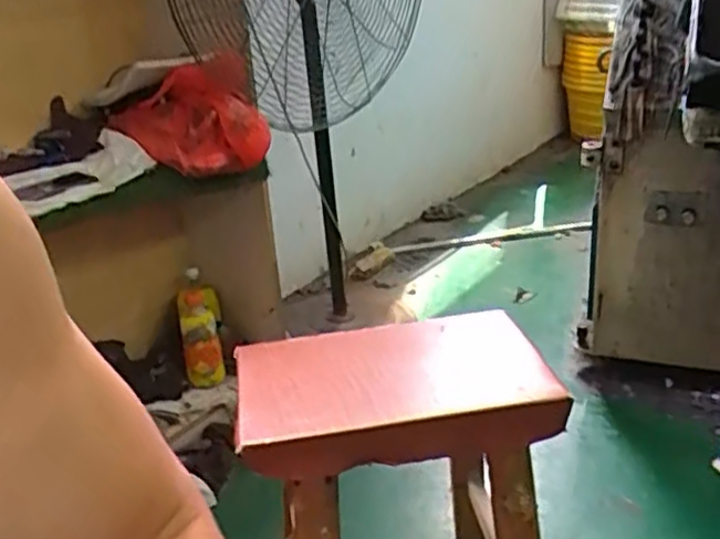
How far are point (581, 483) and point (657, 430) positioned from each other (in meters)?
0.293

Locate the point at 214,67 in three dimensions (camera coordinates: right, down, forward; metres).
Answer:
(-0.282, -0.389, 1.430)

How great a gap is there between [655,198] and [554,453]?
1.942 feet

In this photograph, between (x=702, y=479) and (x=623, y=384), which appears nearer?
(x=702, y=479)

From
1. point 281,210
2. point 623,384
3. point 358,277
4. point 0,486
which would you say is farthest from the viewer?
point 358,277

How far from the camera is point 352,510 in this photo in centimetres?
130.2

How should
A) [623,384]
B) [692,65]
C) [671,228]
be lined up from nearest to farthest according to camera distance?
[692,65], [671,228], [623,384]

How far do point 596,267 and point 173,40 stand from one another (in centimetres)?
108.9

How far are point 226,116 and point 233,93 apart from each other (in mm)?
49

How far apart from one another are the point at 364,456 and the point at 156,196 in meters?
0.782

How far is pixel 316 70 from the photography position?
1761 mm

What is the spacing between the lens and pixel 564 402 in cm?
82.1

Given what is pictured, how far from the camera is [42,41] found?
1740 mm

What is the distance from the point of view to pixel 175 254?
184.7cm

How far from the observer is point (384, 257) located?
2557 millimetres

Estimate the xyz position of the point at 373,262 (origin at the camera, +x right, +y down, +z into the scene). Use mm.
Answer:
(45, -24, 2497)

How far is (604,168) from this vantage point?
5.421 ft

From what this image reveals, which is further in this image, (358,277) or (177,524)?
(358,277)

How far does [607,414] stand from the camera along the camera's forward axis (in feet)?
5.378

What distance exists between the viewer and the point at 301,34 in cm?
175.7

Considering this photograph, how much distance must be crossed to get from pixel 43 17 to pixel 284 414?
1.374 meters

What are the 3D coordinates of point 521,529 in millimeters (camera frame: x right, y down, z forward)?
(185, 298, 850)
